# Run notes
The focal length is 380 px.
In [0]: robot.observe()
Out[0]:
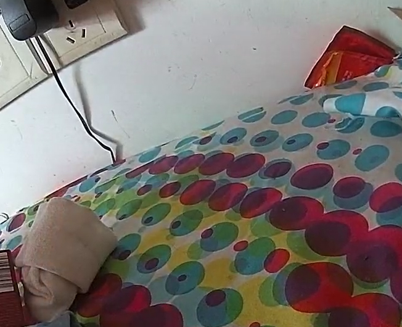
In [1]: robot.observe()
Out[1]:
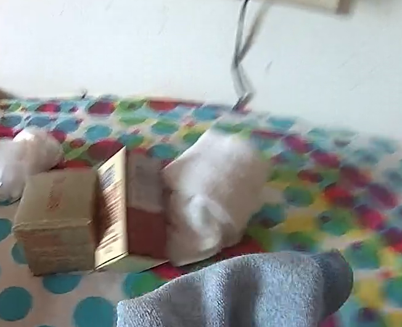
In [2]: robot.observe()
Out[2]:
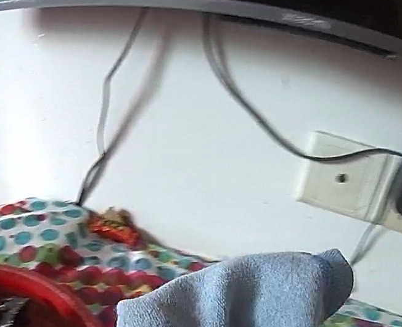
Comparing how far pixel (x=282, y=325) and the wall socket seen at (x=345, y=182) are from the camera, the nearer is pixel (x=282, y=325).
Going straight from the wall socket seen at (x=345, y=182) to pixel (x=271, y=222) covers 0.104 m.
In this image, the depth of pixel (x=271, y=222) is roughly 0.450 m.
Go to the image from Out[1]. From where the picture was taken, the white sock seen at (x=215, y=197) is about 0.208 m away.
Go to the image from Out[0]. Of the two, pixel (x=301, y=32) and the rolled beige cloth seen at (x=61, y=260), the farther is pixel (x=301, y=32).
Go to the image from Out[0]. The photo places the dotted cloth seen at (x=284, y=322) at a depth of 0.152 m.
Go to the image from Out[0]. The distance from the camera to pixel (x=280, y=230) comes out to 0.204 m.
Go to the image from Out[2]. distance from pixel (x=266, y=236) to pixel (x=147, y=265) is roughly 0.151 m
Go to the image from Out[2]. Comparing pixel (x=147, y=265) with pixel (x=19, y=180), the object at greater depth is pixel (x=19, y=180).
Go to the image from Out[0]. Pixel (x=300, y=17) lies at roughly 0.328 m from the camera.
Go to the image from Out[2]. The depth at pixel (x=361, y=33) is 0.260 m.
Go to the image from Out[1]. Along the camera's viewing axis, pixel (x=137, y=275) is 0.210 m out.
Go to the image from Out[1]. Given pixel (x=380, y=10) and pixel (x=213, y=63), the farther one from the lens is pixel (x=213, y=63).
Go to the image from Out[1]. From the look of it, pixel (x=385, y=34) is 0.307 m from the camera.
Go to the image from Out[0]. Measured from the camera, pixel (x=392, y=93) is 0.223 m away.
